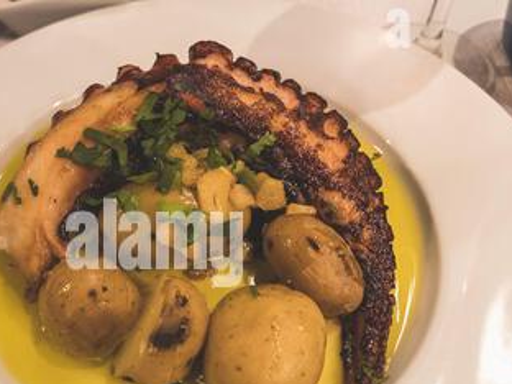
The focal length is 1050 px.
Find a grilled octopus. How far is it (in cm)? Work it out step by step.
Pixel: (292, 156)
Endpoints: (69, 110), (394, 278)
Apparent size = sqrt((394 - 69)^2 + (278 - 110)^2) = 366 px
True size ≈ 13.3 cm
Distance = focal length * true size / apparent size = 1050 * 13.3 / 366 = 38.2 cm
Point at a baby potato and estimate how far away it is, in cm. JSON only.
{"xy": [265, 352], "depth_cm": 33.8}
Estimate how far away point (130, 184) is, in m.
0.385
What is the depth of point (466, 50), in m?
0.462
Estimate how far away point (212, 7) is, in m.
0.449
